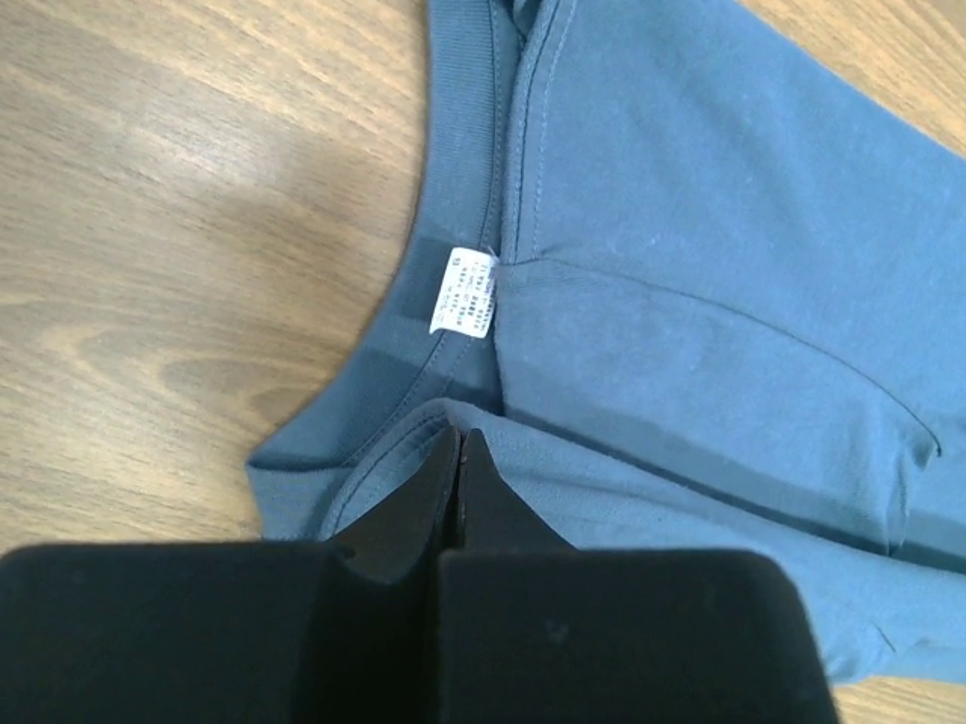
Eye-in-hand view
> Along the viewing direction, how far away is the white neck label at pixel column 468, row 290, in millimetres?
Around 181 mm.
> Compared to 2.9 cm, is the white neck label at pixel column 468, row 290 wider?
no
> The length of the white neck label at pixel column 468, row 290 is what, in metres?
About 0.025 m.
